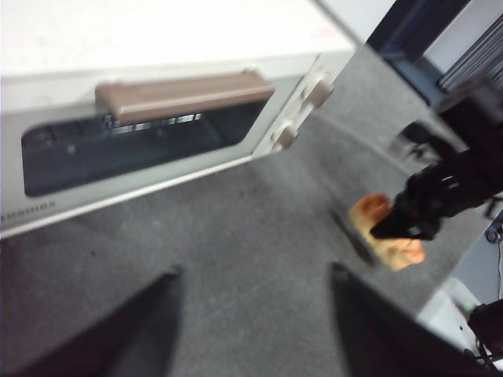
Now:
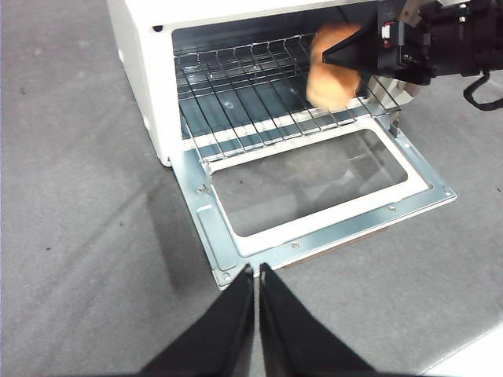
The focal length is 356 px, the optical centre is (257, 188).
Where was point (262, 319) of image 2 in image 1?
on the gripper
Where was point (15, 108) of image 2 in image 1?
out of view
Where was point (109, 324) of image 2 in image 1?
out of view
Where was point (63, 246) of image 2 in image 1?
out of view
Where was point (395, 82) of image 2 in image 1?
[267, 134]
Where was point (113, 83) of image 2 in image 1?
out of view
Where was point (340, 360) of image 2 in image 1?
on the gripper
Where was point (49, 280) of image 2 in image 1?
out of view
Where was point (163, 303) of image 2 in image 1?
out of view
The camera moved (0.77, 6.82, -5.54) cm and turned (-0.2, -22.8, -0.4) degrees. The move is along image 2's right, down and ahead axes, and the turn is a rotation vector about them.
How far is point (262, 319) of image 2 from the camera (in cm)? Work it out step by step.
Match in image 1: it moves with the camera, so can't triangulate
Estimated depth ≈ 10.0 cm
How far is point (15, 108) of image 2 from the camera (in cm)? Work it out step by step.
Match in image 1: out of view, so can't triangulate
Estimated depth ≈ 45.3 cm
